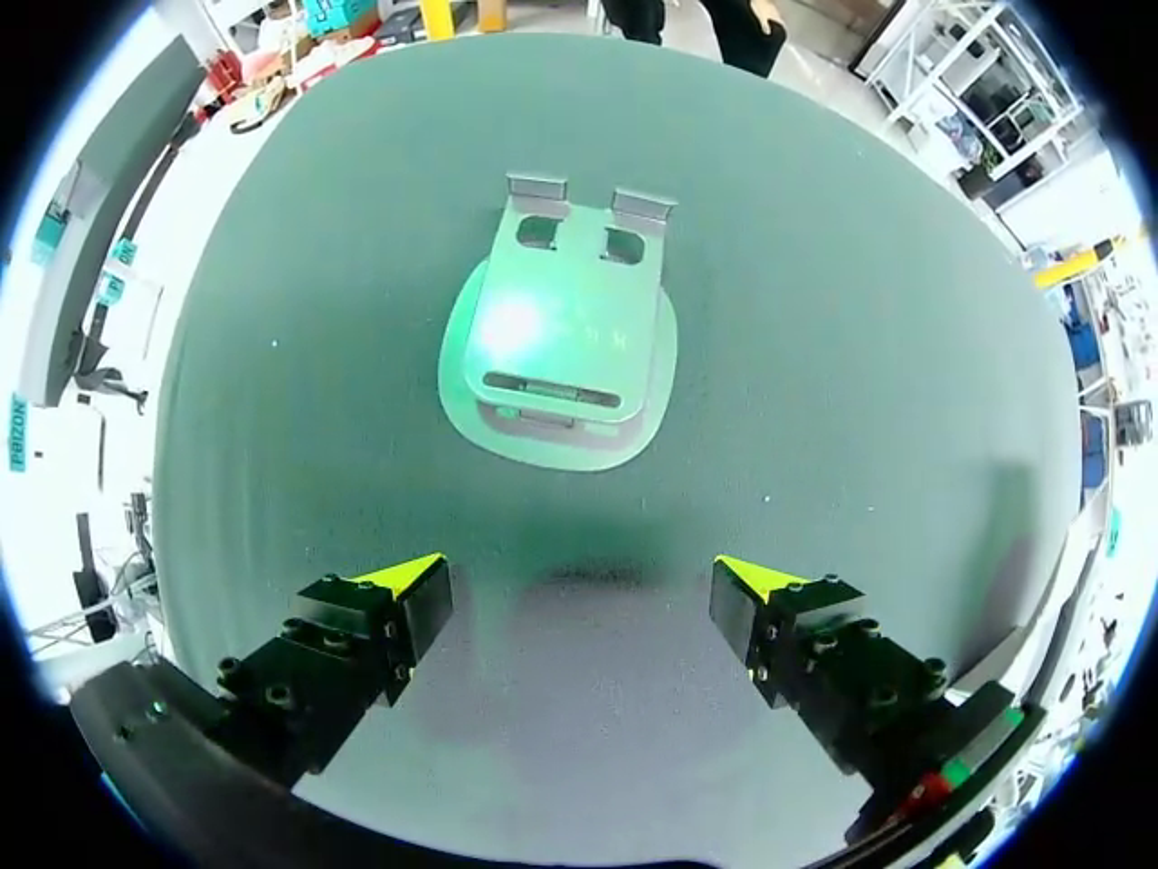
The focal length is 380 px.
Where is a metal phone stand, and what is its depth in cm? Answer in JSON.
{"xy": [563, 334], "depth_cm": 11.4}
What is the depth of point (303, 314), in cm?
12.6
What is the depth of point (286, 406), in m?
0.121
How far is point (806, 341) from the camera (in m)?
0.142
